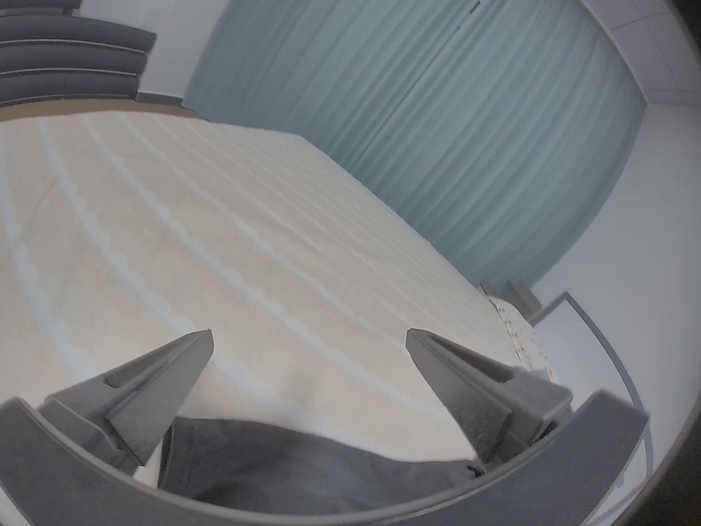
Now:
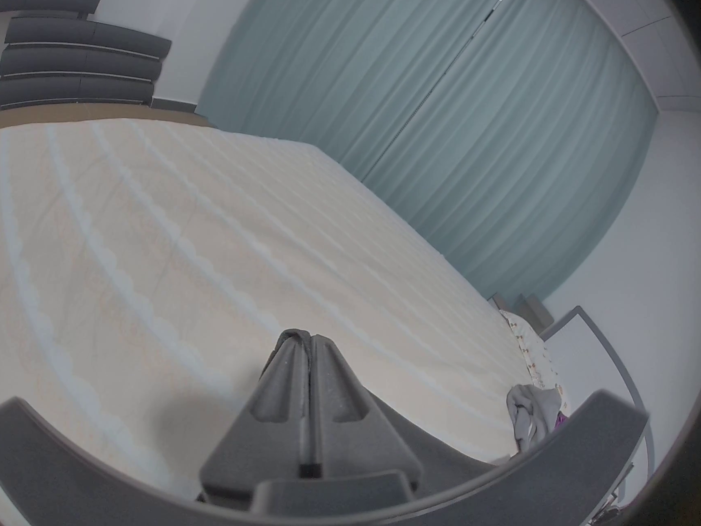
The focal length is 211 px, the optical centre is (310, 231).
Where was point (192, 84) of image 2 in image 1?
[178, 77]
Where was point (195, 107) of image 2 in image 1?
[181, 100]
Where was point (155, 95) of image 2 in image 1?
[140, 89]
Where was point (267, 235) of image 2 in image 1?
[254, 218]
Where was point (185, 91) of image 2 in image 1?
[171, 85]
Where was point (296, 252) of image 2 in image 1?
[283, 233]
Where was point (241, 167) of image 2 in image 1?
[228, 156]
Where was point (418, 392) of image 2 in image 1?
[405, 366]
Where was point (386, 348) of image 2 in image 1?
[372, 323]
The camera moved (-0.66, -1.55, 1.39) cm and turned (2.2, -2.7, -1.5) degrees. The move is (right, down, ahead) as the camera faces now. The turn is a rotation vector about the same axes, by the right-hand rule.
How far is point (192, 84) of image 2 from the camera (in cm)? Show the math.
Same point in image 1: (178, 77)
Lens distortion: too large to triangulate
Depth ≈ 146.9 cm
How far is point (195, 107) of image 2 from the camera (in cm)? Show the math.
Same point in image 1: (181, 100)
Lens distortion: too large to triangulate
Depth ≈ 166.9 cm
